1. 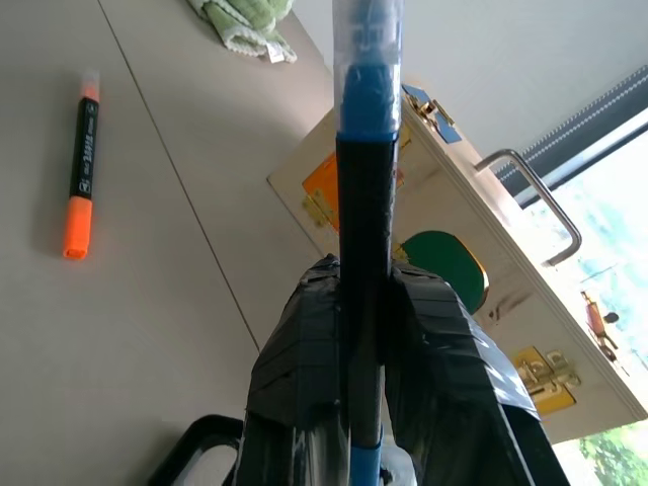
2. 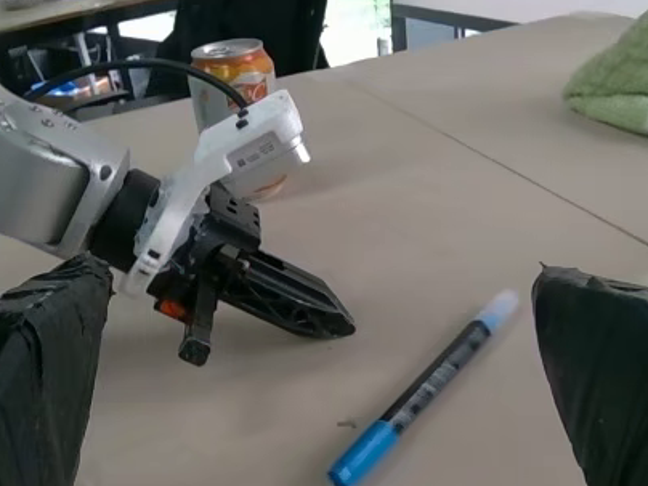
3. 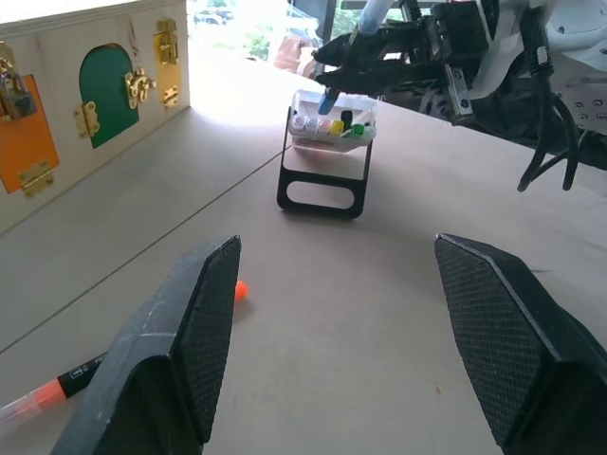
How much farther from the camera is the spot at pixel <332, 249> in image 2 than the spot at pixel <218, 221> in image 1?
11.1 centimeters
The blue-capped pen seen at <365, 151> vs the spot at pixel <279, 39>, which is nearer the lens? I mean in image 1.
the blue-capped pen seen at <365, 151>
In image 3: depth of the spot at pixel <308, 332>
23.2 centimeters
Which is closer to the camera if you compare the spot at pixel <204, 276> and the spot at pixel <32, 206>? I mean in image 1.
the spot at pixel <32, 206>
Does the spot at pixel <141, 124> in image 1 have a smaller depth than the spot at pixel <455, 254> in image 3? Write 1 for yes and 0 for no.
0
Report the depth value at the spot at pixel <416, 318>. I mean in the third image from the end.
6.8 centimeters
